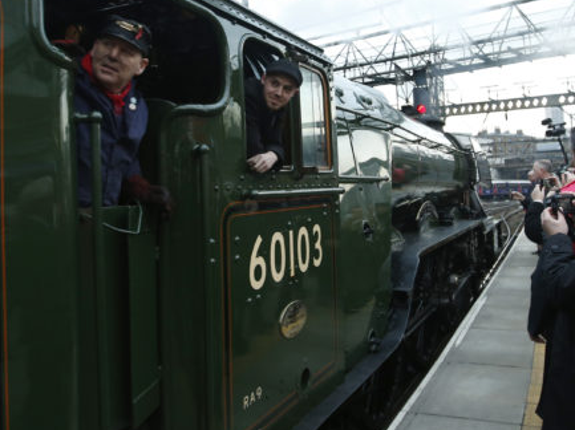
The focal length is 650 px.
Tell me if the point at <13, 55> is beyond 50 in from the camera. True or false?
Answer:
true
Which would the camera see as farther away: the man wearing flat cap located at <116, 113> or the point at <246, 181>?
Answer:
the point at <246, 181>
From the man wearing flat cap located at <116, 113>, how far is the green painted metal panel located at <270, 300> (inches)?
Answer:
around 50.7 in
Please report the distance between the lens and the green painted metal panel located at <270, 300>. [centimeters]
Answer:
around 332.3 cm
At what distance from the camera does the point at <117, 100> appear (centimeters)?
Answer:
around 269.2 cm
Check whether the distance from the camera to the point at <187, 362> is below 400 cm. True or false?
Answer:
true
